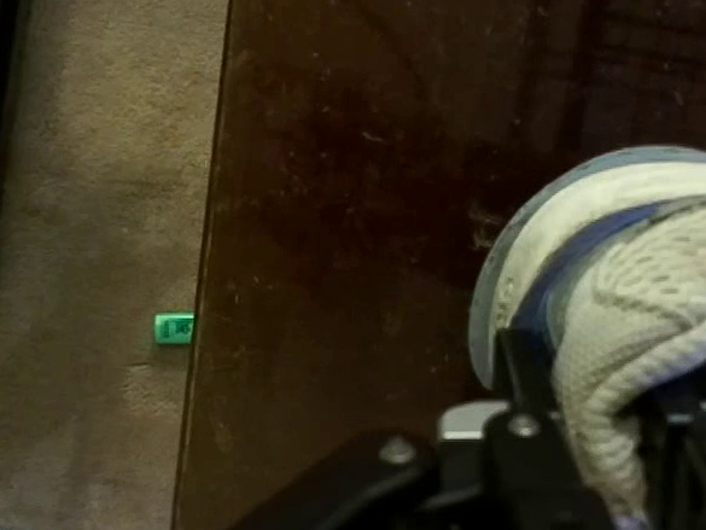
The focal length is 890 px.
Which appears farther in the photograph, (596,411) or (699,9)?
(699,9)

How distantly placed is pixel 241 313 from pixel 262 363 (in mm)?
24

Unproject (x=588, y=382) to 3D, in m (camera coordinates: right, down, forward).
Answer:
(0.038, 0.019, 0.141)

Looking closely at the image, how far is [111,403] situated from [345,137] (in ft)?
3.068

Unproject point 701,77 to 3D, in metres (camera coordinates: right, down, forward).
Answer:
(0.151, -0.081, 0.375)

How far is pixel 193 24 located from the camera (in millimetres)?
1154

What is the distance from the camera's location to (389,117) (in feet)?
1.234

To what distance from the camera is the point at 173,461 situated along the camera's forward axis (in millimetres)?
1241

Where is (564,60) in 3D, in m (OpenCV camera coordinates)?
(0.090, -0.087, 0.373)

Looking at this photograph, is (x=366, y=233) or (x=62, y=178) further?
(x=62, y=178)

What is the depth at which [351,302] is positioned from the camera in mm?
386

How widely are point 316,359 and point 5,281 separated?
2.989 feet

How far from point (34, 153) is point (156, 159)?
151 millimetres

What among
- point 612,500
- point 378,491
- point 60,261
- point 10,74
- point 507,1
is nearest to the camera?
point 378,491

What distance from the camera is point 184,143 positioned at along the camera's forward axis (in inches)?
46.25

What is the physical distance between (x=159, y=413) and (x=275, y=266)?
900 millimetres

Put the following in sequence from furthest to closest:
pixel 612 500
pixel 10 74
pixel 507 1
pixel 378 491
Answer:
pixel 10 74 > pixel 507 1 > pixel 612 500 > pixel 378 491

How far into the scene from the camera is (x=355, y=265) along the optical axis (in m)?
0.384

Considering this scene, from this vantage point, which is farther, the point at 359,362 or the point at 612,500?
the point at 359,362

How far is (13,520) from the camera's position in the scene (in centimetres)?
124.2

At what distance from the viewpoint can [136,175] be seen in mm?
1178

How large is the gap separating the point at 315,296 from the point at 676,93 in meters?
0.180

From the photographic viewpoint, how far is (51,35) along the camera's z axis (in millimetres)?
1150
